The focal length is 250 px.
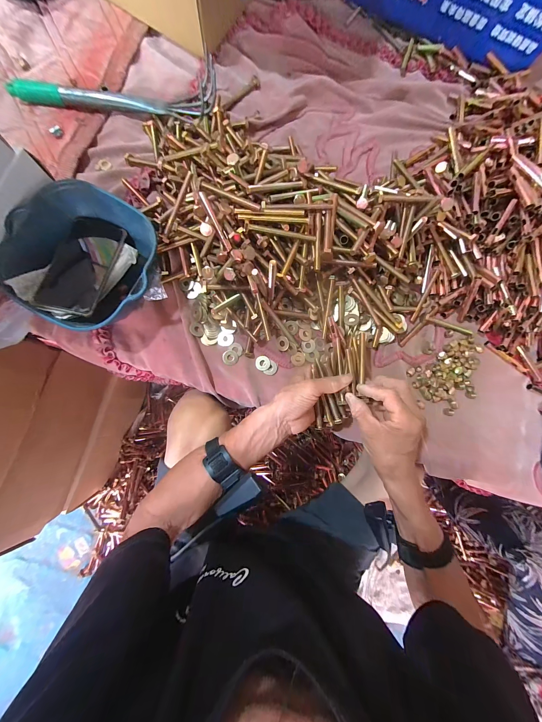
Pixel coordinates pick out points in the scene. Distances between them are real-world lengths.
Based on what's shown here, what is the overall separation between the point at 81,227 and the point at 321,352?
42.4 cm

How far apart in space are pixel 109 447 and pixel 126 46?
86.8 cm

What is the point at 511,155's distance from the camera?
426 mm

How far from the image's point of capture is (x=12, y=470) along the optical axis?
1.338 ft

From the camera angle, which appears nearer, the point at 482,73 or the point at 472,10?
the point at 472,10

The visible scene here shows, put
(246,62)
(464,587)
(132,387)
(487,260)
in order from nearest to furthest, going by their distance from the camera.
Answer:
(464,587), (487,260), (246,62), (132,387)

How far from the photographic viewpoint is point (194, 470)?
340 mm

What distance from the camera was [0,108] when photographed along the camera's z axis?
0.423 m

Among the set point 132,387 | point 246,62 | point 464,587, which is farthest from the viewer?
point 132,387

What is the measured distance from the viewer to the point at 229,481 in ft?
1.119

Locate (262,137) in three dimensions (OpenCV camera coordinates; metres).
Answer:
(-0.016, -0.419, 0.473)

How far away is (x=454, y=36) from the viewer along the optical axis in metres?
0.489

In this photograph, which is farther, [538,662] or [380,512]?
[538,662]

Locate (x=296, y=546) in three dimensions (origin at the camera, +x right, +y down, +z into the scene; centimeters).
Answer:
(4.9, 35.5, 48.3)

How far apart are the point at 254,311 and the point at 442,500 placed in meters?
0.726

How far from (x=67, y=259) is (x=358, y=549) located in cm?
73.1

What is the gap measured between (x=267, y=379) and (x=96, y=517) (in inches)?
29.70

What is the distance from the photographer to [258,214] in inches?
13.93

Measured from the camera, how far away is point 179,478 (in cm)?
33.7

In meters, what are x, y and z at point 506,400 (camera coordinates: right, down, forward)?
(0.422, 0.071, 0.451)

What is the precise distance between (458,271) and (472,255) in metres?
0.033

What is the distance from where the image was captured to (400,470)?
32.2cm
